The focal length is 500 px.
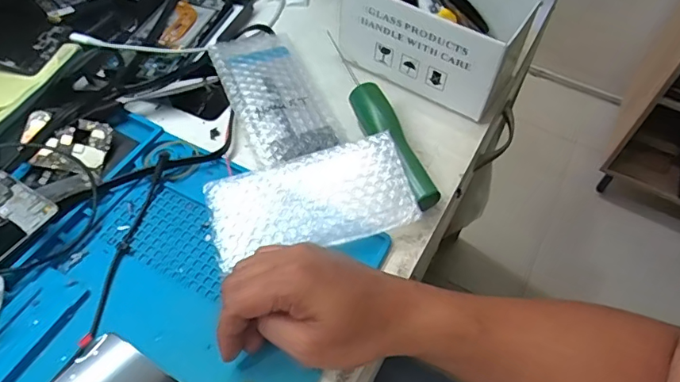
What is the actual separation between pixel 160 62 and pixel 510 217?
111.8 cm

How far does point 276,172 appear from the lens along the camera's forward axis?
1.432ft

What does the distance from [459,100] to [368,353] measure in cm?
27.4

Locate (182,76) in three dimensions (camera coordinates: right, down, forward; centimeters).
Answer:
(-15.9, -11.6, 50.7)

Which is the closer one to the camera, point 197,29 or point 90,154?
point 90,154

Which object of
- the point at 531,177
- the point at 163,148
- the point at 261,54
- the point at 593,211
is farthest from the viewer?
the point at 531,177

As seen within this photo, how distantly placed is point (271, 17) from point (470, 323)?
0.42 m

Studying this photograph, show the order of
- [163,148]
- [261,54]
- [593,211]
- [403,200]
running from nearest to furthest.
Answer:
1. [403,200]
2. [163,148]
3. [261,54]
4. [593,211]

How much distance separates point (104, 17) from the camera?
54.9cm

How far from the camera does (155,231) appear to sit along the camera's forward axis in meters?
0.43

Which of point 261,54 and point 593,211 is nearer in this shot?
point 261,54

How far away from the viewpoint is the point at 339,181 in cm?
42.6

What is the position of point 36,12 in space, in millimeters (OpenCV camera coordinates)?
(-308, -183, 517)

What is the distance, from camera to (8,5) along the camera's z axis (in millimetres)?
516

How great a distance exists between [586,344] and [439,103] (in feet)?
0.87

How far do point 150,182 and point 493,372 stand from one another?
1.060 ft

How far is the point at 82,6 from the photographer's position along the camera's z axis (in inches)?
21.23

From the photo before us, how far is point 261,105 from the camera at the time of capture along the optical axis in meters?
0.49

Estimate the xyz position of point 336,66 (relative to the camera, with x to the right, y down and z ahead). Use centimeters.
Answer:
(-0.4, -13.9, 54.8)

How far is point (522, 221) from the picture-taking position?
4.543ft

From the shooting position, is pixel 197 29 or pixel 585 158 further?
pixel 585 158

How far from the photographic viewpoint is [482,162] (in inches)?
22.65

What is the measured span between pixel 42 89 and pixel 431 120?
1.198 feet
